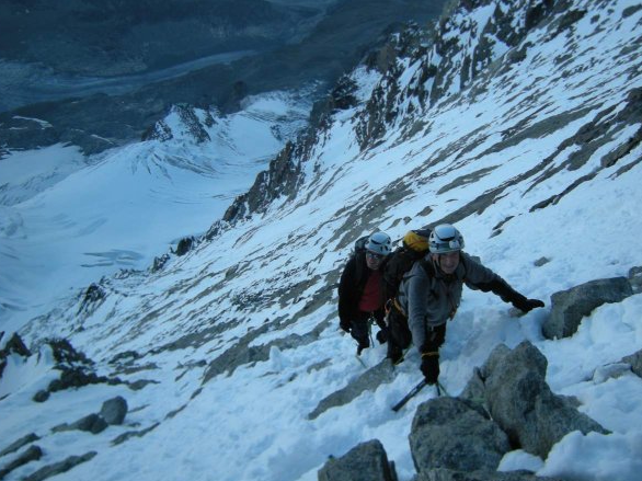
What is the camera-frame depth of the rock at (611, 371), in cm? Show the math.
Edge pixels: (591, 378), (631, 367)
True size across the line of sight: about 38.4 cm
Size in pixels = sqrt((631 - 591)^2 + (378 - 367)^2) = 41 px
Focal length: about 460 px
Depth = focal length * true size / size in pixels = 460 * 38.4 / 41 = 430.8 cm
